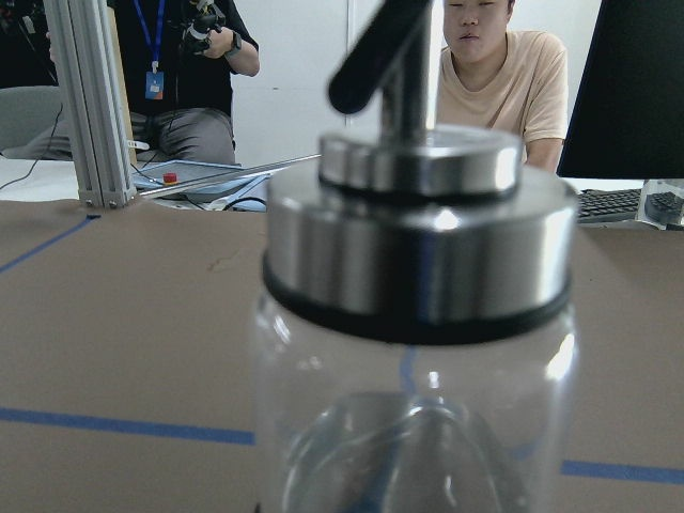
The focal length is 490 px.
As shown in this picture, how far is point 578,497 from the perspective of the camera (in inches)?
9.65

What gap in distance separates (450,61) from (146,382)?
1251 millimetres

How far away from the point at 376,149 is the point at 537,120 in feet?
3.60

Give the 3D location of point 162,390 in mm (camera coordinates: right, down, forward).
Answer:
(-116, 88, 319)

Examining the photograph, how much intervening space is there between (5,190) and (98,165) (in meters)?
0.68

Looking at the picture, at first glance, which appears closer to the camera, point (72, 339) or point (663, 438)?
point (663, 438)

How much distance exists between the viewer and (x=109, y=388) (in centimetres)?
32.0

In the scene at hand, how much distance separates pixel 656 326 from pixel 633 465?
17.5 cm

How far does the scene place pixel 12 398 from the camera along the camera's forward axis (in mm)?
309

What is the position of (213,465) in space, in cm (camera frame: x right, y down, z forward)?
(-6.9, 11.2, 26.2)

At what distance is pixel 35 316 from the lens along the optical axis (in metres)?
0.40

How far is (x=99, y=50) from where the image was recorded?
1.893 feet

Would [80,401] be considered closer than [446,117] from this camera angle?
Yes

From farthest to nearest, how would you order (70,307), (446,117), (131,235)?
(446,117), (131,235), (70,307)

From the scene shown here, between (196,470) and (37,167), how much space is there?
1.36 metres

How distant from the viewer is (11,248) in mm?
537

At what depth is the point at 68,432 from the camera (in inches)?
11.15

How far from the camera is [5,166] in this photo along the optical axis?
1340 millimetres

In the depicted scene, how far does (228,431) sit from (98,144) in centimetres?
47.5

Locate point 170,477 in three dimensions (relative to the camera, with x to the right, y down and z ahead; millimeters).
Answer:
(-89, 115, 254)

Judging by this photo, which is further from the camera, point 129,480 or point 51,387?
point 51,387

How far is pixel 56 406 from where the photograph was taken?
0.30 m

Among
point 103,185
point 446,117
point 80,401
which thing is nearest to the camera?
point 80,401
